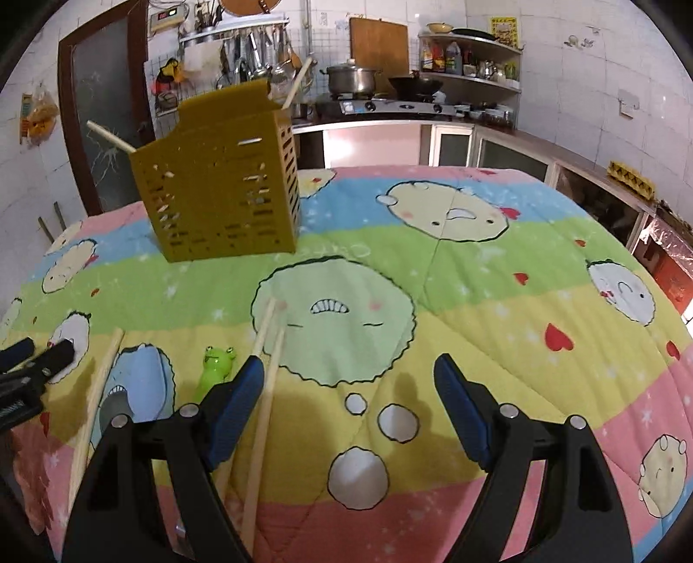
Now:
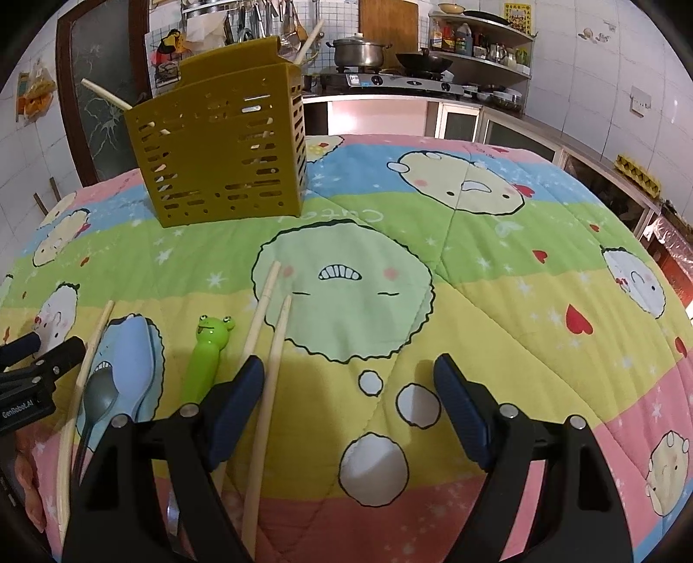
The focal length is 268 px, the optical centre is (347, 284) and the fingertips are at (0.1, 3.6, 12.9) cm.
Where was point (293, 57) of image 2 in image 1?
[288, 86]
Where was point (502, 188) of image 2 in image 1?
[486, 213]
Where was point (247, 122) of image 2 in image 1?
[242, 168]
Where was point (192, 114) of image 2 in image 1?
[191, 160]
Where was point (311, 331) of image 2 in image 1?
[303, 359]
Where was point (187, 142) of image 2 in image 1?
[188, 185]
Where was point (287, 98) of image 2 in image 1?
[277, 145]
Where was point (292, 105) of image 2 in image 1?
[282, 150]
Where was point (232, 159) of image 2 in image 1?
[230, 201]
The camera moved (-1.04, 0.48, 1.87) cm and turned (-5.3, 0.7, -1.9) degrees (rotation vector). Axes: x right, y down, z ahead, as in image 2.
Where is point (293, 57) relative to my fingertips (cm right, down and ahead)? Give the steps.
Match in image 1: (288, 86)
Lens distortion: too large to triangulate
Depth ~ 17.6 cm
Right of the camera ~ -5.0 cm
Down from the camera ~ -20.9 cm
From the fingertips = (right, down, depth) - fingertips = (-5.0, -20.9, 17.6) - (0.1, 3.6, 12.9) = (-5.1, -24.5, 4.7) cm
Between the fingers? no
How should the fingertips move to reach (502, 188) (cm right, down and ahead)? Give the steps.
Match in image 1: (486, 213)
Lens distortion: too large to triangulate
Depth ~ 25.0 cm
Right of the camera ~ 17.4 cm
Down from the camera ~ -10.8 cm
From the fingertips = (right, down, depth) - fingertips = (17.4, -10.8, 25.0) - (0.1, 3.6, 12.9) = (17.3, -14.4, 12.1) cm
Between the fingers? no
